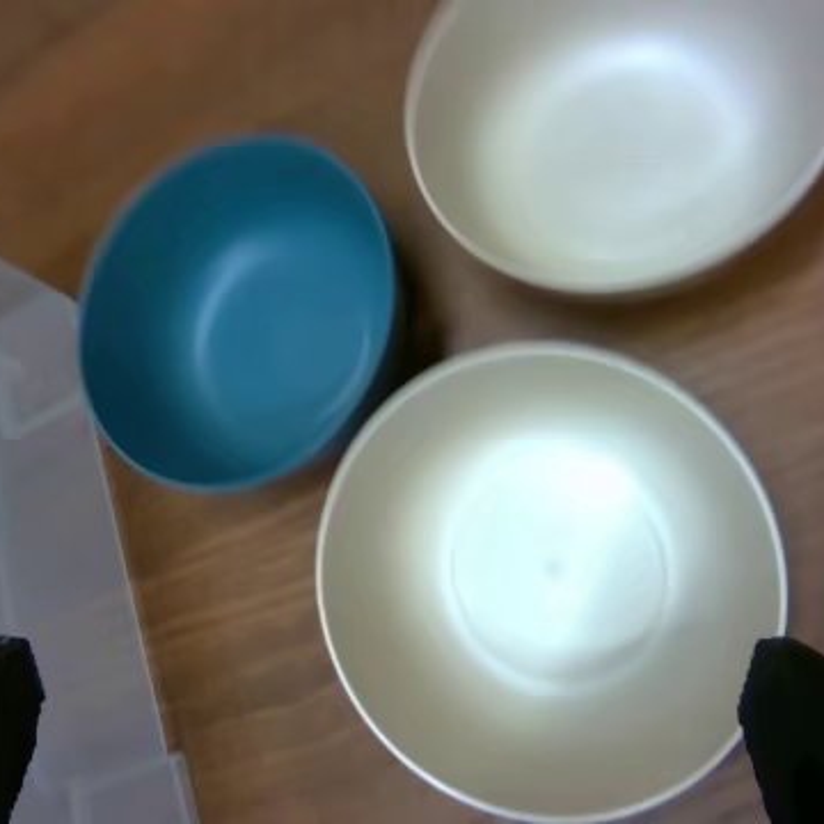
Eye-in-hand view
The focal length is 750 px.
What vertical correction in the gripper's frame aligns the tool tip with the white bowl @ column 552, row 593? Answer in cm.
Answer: down 13.6
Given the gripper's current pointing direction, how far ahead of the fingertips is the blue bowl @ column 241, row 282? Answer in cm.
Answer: 32.7
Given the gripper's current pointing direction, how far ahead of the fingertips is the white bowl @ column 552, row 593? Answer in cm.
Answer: 19.0
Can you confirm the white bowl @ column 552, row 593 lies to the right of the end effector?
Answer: yes
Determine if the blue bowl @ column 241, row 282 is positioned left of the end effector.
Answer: yes
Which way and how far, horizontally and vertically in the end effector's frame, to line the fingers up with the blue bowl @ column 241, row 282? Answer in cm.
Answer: left 7.8, down 3.5
